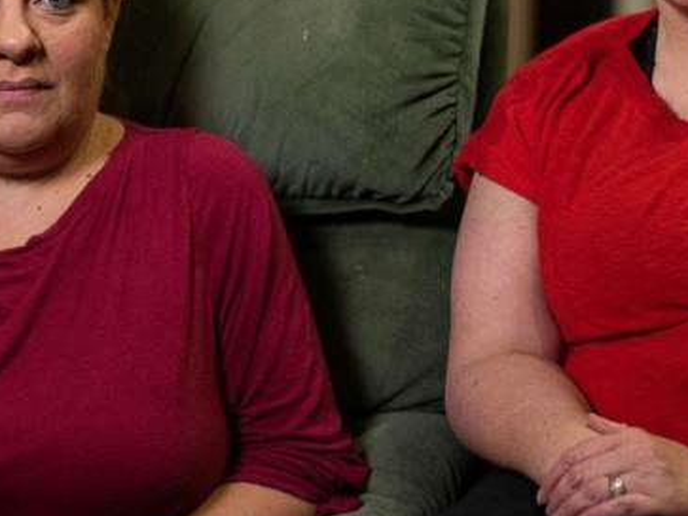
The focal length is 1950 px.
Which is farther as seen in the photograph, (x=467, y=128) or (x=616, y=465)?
(x=467, y=128)

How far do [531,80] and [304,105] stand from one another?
0.25 metres

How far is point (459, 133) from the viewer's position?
5.97 ft

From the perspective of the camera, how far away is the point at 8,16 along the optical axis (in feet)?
5.03

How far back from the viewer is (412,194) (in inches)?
71.9

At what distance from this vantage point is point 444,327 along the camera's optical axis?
1.88 meters

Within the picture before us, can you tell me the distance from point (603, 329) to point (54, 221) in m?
0.46

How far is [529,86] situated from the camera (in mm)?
1666

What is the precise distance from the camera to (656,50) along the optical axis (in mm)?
1655

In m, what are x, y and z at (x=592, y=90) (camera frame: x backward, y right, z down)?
(-1.64, 0.21, -0.14)

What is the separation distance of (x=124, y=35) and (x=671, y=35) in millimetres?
545

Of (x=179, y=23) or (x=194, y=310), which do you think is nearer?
(x=194, y=310)

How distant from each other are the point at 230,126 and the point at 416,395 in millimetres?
313

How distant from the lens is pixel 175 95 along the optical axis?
6.10 feet

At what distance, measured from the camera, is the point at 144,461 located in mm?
1503

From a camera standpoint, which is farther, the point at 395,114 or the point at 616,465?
the point at 395,114

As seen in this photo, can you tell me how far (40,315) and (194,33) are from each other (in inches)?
17.0

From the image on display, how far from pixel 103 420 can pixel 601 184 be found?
439 millimetres

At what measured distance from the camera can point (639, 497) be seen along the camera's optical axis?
140cm

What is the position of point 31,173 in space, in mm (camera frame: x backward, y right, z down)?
(-1613, -259, -70)

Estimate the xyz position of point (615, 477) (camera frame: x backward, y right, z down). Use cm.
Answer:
(-142, 20, 16)
